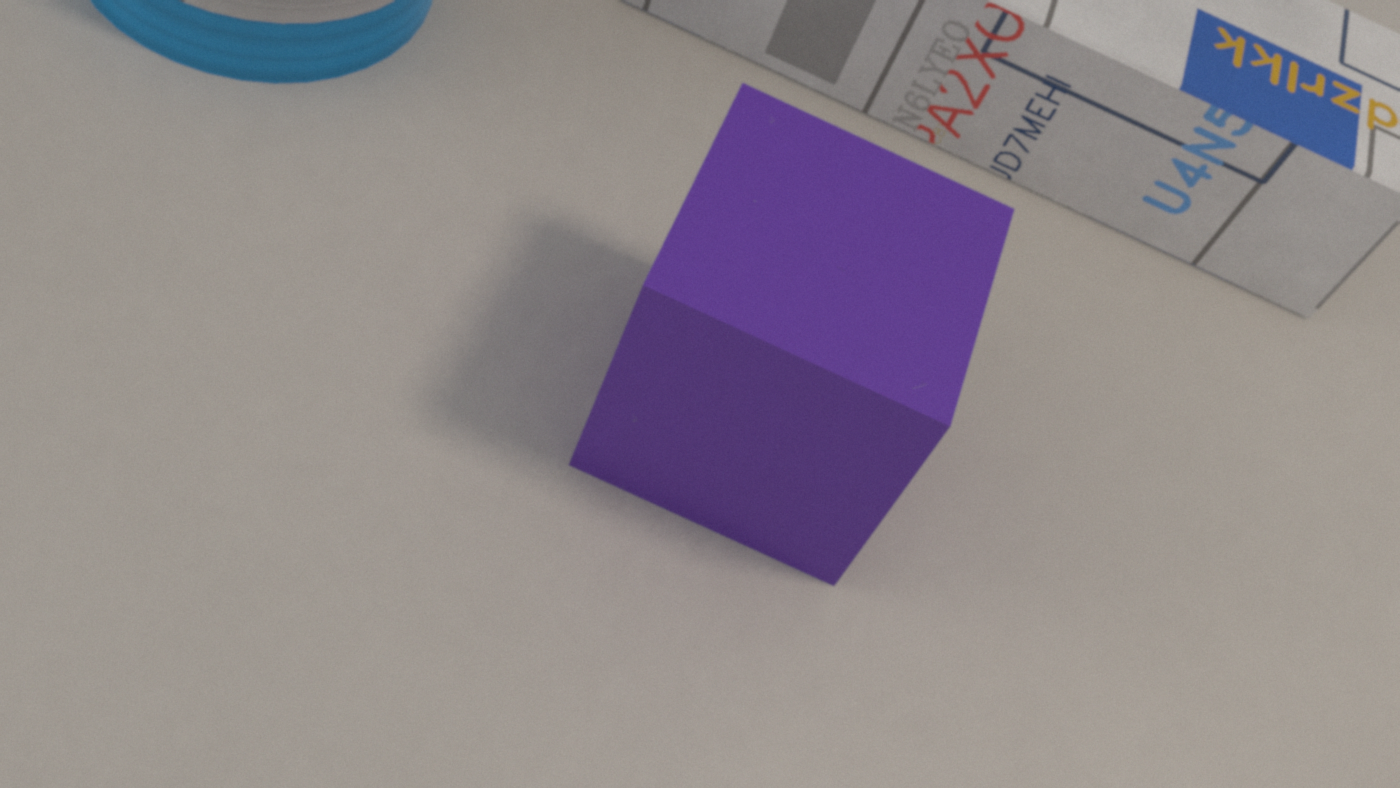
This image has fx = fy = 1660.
Query: How far does the cube @ <796, 338> sit from the surface at <1112, 466>?
(A) 33 millimetres (B) 95 millimetres (C) 20 millimetres (D) 56 millimetres
Result: B
Query: I want to know how far the surface at <691, 440> is from the surface at <1320, 148>.
(A) 596 millimetres (B) 143 millimetres (C) 292 millimetres (D) 70 millimetres
Result: B
Query: The cube @ <796, 338> or the surface at <1320, 148>, which one's closer?
(A) the surface at <1320, 148> (B) the cube @ <796, 338>
Result: B
Query: what is distance of the surface at <623, 414> to the camera
(A) 445 millimetres (B) 257 millimetres
Result: B
Query: What distance is the surface at <695, 228> from the camera at?
(A) 508 millimetres (B) 1059 millimetres (C) 244 millimetres (D) 117 millimetres
Result: C
Query: Depth estimate for the surface at <923, 614>, please.
(A) 275 millimetres (B) 446 millimetres
Result: A
